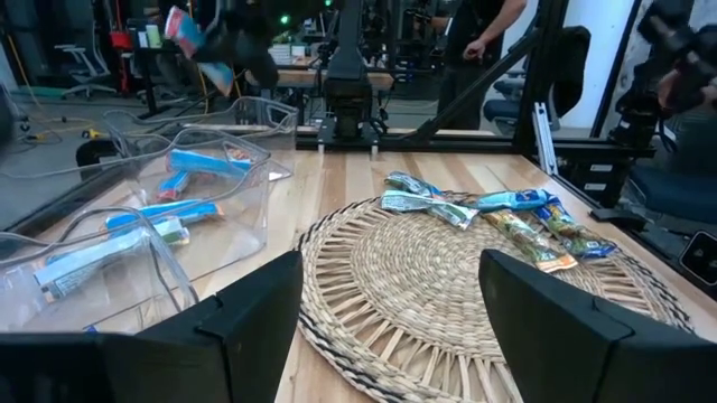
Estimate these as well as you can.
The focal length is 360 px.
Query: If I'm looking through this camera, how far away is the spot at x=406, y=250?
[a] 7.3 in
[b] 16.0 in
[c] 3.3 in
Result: b
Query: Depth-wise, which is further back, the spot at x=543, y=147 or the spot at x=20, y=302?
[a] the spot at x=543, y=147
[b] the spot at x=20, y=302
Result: a
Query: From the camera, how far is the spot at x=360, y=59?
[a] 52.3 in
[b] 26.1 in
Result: b
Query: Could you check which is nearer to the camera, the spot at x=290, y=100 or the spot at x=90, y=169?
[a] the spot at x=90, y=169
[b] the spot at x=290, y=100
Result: a
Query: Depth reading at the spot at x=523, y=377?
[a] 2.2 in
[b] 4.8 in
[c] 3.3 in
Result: c
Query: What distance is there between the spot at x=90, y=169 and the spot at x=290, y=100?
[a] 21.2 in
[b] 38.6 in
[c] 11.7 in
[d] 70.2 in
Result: d
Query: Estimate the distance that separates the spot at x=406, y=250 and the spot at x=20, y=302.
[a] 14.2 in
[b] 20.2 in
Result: a
